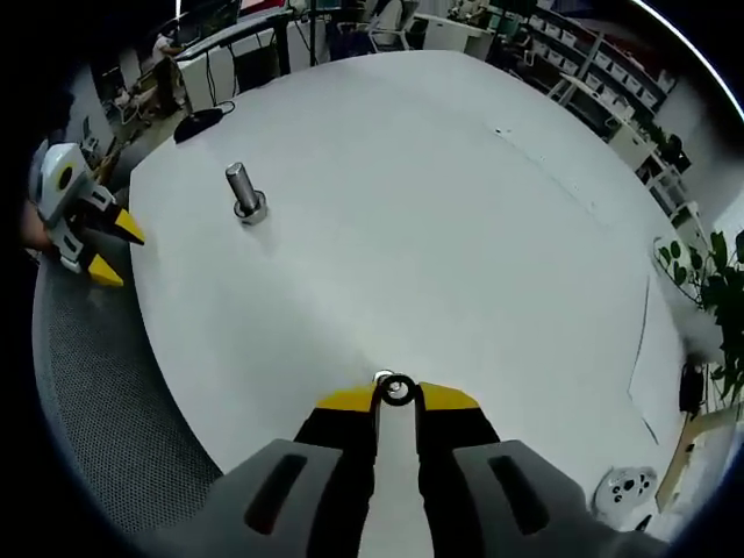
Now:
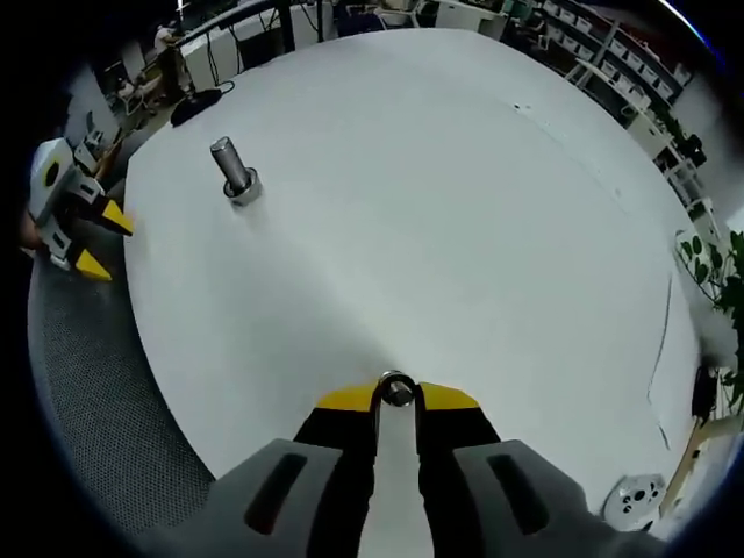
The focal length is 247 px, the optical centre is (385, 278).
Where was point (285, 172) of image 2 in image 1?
[289, 196]
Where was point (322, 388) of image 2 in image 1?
[326, 386]
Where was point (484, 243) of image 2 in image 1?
[464, 260]
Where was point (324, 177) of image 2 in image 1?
[325, 202]
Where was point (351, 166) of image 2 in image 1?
[348, 193]
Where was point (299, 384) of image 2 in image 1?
[305, 383]
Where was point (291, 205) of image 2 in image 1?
[295, 226]
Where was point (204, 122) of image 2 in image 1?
[207, 141]
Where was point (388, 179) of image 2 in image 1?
[381, 205]
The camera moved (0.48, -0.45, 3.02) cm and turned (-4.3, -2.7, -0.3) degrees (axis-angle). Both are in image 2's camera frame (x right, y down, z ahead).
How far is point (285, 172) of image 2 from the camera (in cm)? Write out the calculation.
Match in image 1: (289, 196)
Lens distortion: too large to triangulate
Depth ≈ 21.2 cm
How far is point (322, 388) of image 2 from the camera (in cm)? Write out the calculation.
Match in image 1: (326, 386)
Lens distortion: too large to triangulate
Depth ≈ 14.9 cm
